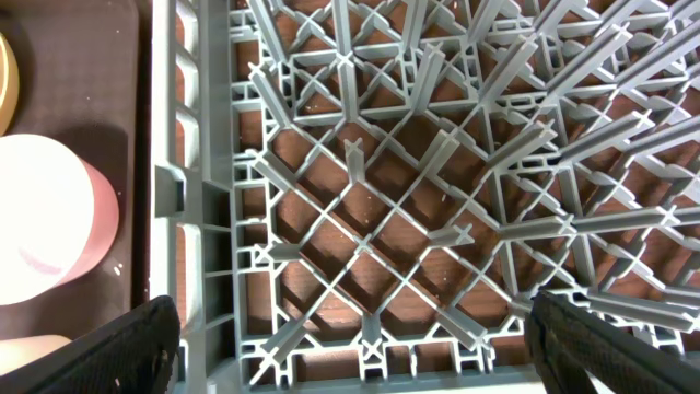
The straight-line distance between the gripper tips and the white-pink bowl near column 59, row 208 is 307 mm.
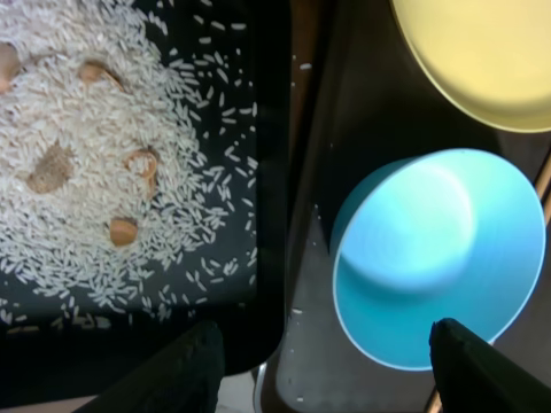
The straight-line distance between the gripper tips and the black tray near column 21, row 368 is 165 mm.
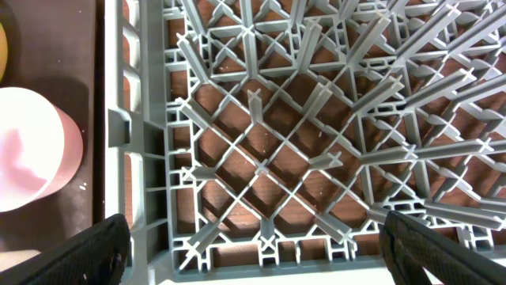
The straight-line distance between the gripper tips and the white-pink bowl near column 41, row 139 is 305 mm.
